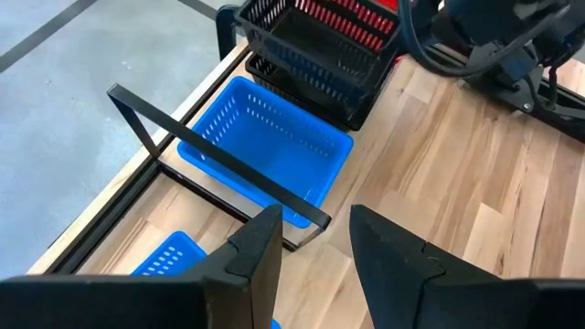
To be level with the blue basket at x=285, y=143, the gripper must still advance 27.0 cm.
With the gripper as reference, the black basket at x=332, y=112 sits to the right.
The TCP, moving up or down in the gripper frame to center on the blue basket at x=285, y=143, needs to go 4.5 cm down.
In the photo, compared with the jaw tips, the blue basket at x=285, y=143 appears higher.
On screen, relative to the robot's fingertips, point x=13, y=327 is lower.
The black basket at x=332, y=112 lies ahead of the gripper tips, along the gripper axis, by 27.3 cm.
